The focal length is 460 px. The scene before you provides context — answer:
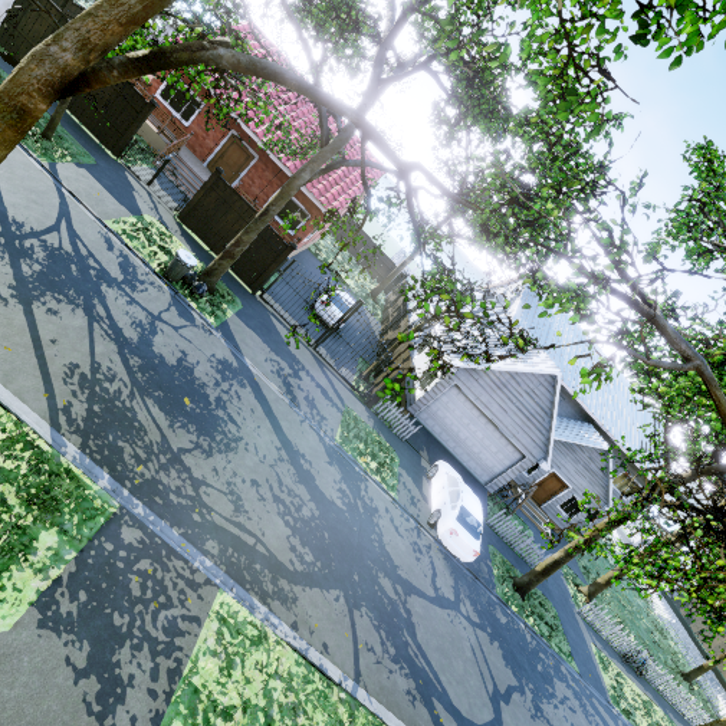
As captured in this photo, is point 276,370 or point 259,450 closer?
point 259,450

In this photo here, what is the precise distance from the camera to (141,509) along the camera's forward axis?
826 cm

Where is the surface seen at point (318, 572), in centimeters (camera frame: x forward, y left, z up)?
(1068, 102, -475)

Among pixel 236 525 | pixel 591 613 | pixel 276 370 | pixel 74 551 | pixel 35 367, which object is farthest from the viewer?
pixel 591 613

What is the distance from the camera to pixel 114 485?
26.7ft

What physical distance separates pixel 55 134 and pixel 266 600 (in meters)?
15.6

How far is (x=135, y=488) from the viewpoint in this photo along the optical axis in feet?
27.7

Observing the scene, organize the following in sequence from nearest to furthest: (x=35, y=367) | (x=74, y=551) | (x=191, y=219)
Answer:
(x=74, y=551), (x=35, y=367), (x=191, y=219)

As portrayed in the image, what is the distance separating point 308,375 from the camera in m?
17.1

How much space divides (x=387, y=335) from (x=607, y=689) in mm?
18591

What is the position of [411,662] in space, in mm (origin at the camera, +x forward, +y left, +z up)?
(11146, -1133, -6977)

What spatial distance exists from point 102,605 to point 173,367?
6.00 metres

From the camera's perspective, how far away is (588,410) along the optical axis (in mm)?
28623

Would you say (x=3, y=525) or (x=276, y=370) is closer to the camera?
(x=3, y=525)

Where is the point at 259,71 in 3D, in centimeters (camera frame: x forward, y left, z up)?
(573, 134, 377)

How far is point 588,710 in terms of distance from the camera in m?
16.6

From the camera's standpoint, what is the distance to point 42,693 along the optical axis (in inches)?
217

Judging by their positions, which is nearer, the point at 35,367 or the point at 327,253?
the point at 35,367

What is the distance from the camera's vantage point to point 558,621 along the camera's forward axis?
65.1 ft

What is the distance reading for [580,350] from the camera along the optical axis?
1219 inches

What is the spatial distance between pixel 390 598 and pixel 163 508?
21.5ft

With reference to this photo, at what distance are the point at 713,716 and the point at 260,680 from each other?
33.3 meters

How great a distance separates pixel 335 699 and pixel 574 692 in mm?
12335
